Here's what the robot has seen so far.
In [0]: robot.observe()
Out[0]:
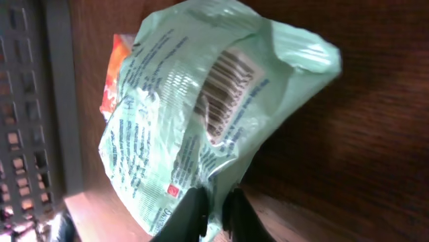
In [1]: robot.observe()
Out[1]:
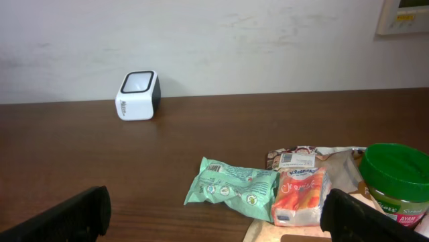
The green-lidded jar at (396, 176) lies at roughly 21 centimetres from the camera.
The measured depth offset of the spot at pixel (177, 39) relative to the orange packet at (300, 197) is 34 centimetres.
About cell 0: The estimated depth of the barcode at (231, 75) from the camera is 6 centimetres.
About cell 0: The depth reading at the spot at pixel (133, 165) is 9 centimetres.
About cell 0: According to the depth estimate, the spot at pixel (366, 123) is 6 centimetres from the camera.
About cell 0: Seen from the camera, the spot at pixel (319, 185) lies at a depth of 8 centimetres.
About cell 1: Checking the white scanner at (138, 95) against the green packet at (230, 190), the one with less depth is the green packet.
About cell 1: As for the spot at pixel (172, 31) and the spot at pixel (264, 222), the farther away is the spot at pixel (172, 31).
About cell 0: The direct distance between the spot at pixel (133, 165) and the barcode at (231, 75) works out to 6 centimetres.
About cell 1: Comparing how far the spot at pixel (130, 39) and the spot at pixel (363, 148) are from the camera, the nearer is the spot at pixel (363, 148).
